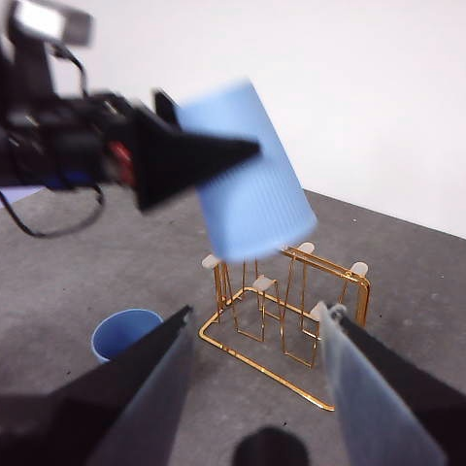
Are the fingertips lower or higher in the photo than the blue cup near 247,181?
lower
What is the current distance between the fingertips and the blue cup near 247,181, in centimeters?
around 19 cm
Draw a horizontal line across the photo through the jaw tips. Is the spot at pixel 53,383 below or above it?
below
